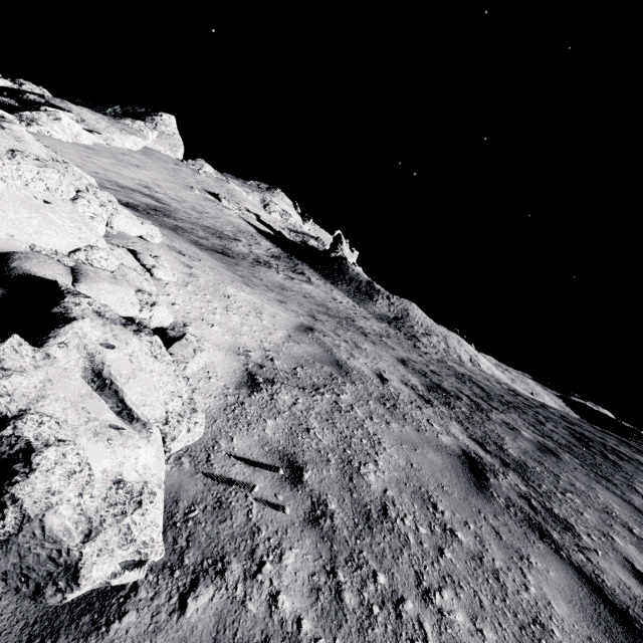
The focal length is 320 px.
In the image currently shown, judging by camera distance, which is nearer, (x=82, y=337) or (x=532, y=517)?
(x=82, y=337)

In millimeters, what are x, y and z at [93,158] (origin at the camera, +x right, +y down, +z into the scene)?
(-16147, -11584, 22812)

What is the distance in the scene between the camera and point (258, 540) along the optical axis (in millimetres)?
1935

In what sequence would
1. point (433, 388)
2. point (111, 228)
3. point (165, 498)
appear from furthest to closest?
point (433, 388) → point (111, 228) → point (165, 498)

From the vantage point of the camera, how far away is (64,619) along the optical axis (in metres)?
1.26

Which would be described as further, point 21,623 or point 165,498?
point 165,498

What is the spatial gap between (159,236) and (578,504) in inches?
306

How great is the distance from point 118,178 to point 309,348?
23.0 meters

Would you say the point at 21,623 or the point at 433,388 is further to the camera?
the point at 433,388

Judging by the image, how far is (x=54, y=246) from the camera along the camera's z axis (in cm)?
269

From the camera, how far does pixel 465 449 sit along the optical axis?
15.6 feet

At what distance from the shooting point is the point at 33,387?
1.54 metres

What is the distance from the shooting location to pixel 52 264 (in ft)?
8.27

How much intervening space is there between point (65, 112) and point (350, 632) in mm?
40189

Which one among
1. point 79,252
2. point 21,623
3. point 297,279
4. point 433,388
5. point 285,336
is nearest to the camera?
point 21,623

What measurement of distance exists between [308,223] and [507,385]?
1822 inches

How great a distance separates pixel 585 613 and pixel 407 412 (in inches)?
107

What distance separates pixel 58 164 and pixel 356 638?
450 cm

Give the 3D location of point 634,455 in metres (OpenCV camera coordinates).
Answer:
(10.43, 4.47, 10.72)

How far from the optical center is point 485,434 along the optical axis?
6.14 meters

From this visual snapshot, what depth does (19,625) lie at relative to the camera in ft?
3.92

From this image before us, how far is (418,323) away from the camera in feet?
91.7

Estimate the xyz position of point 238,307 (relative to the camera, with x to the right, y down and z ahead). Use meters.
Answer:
(-1.40, -0.23, 5.45)
